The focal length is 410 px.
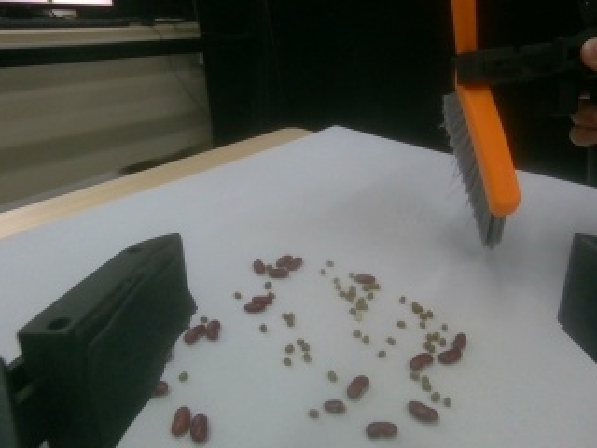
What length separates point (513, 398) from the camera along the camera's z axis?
0.22m

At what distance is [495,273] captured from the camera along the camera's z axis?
1.067 feet

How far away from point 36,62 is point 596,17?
1073mm

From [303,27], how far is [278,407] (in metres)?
1.25

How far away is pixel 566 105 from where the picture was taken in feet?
0.89

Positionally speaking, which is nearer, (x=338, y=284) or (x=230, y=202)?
(x=338, y=284)

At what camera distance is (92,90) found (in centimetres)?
142.1

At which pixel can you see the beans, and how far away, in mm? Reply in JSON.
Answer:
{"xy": [359, 387], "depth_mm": 227}

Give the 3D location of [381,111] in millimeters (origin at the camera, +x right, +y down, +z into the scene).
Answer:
(221, -298, 1055)

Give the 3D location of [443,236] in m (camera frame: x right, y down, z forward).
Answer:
(0.138, 0.012, 0.377)

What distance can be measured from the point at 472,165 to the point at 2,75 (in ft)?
4.65

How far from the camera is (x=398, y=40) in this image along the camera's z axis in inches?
38.17

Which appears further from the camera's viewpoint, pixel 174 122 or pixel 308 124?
pixel 174 122

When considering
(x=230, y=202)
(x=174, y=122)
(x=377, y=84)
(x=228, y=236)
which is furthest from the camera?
(x=174, y=122)

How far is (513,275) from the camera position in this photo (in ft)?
1.06

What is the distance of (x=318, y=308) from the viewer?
0.29 m

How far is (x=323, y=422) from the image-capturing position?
0.696ft

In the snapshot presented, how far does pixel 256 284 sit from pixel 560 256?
27.1 cm
